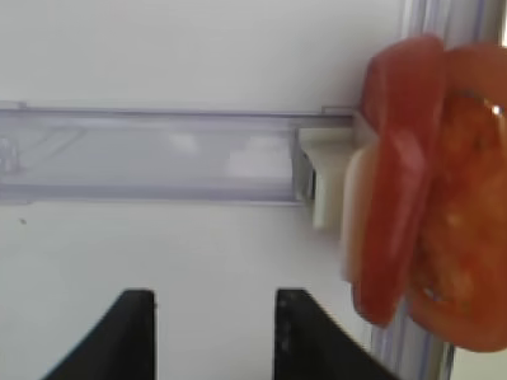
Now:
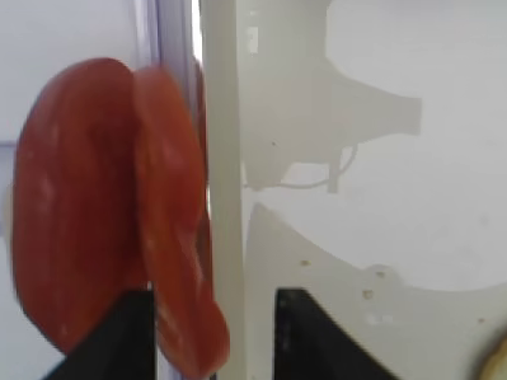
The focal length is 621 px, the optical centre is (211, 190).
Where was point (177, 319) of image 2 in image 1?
[499, 291]
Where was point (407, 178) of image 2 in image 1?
out of view
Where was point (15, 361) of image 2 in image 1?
[222, 325]
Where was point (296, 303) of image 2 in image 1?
on the gripper
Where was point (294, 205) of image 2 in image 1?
out of view
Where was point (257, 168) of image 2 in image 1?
hidden
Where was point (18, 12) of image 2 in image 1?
out of view
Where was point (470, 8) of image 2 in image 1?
out of view
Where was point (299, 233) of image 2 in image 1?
out of view
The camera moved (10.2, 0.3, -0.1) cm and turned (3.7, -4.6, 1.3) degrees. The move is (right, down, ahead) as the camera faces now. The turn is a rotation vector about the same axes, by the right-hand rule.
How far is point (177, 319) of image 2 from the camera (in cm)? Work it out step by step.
Match in image 1: (499, 291)
Lens distortion: small
With the camera's turn undone = (499, 291) rotated by (-3.7, 4.6, -1.3) degrees = (569, 330)
Disparity in x = 569 - 177 = 392 px
Pixels from centre = 569 - 211 = 358 px
Depth = (focal length * move right - pixels from centre * move ahead) / disparity = (621 * 10.2 - 358 * (-0.1)) / 392 = (6334.2 - (-35.8)) / 392 = 6370 / 392 = 16.2 cm
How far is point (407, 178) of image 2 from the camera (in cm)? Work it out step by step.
Match in image 1: out of view, so can't triangulate
Depth by eye: about 20.4 cm
